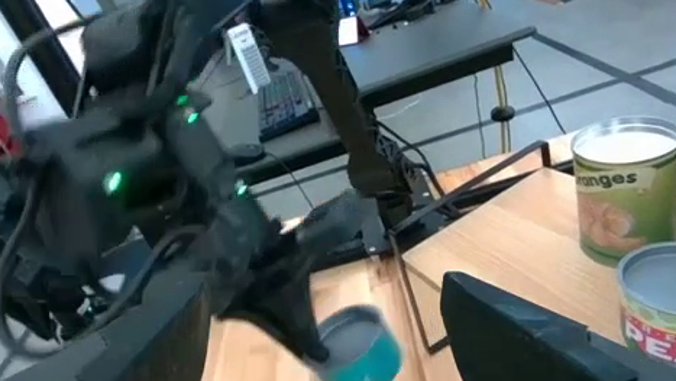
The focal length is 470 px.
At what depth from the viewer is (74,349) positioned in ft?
0.204

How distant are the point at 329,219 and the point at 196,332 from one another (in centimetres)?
20.2

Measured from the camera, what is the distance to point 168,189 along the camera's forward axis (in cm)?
28.0

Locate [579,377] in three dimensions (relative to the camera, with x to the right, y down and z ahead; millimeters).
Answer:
(33, 26, 66)

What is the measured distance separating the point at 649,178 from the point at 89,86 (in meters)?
0.400

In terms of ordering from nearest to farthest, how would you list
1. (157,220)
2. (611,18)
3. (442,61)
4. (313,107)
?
(157,220) < (442,61) < (313,107) < (611,18)

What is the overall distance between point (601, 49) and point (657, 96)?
0.901m

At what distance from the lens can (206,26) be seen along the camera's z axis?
307mm

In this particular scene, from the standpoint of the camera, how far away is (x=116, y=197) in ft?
0.795

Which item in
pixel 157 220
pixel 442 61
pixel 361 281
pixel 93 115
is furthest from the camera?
pixel 442 61

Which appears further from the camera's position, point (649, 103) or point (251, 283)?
point (649, 103)

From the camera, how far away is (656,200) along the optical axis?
1.184 ft

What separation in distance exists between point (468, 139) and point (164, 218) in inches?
102.33

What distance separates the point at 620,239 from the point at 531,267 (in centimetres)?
7.2

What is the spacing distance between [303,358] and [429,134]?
105.46 inches

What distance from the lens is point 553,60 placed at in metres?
3.629

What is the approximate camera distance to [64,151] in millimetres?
237

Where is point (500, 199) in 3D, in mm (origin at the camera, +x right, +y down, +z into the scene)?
(175, 10, 530)

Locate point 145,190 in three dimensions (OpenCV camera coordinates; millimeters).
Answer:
(-113, 0, 262)

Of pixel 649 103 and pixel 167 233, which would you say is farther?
pixel 649 103

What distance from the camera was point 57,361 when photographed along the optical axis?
0.058 meters

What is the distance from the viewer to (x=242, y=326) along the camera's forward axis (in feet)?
2.282

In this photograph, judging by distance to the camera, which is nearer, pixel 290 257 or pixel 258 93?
pixel 290 257
